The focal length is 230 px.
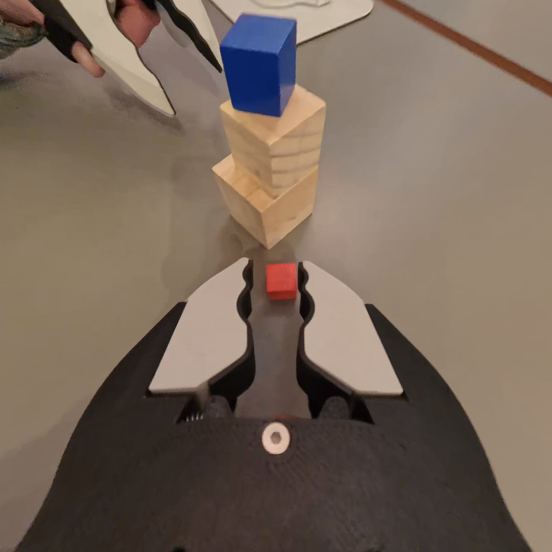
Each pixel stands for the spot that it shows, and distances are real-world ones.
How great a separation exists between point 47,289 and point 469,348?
311 mm

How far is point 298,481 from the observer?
4.4 centimetres

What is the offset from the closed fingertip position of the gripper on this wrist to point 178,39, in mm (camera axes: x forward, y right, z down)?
(70, -91, -212)

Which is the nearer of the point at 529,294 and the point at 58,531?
the point at 58,531

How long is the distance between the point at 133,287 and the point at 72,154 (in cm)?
17.5

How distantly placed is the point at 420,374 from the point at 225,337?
0.200ft

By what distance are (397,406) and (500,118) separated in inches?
12.04

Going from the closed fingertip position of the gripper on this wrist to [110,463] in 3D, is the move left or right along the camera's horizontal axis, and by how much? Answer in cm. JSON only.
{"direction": "left", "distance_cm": 3.5}

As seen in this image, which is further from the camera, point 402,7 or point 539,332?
point 402,7

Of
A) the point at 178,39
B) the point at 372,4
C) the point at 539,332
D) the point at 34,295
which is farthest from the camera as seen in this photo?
the point at 372,4

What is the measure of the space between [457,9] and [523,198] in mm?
291

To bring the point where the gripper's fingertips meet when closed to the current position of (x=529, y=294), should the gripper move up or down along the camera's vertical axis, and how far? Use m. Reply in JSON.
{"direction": "down", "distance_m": 0.021}

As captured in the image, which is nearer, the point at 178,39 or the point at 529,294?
the point at 529,294

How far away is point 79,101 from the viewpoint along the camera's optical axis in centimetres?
26.7

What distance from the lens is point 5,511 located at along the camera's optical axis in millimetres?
134

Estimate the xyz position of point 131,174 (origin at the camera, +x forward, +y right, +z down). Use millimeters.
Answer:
(223, -139, -98)

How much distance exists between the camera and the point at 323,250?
7.20 inches

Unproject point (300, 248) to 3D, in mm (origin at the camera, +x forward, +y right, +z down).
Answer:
(185, 19, -22)

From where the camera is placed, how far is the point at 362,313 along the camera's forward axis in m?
0.090

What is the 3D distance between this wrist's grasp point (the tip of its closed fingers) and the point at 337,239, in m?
0.067

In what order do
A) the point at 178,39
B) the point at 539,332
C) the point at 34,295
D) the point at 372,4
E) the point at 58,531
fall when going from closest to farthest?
the point at 58,531 < the point at 539,332 < the point at 34,295 < the point at 178,39 < the point at 372,4

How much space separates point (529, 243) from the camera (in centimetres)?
17.4

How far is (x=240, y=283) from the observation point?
0.105 metres

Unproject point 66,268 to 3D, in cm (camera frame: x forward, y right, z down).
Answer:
(18.9, -17.1, -0.6)

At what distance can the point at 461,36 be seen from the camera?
27.0cm

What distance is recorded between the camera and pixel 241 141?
0.400 ft

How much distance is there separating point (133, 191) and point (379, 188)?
0.223 metres
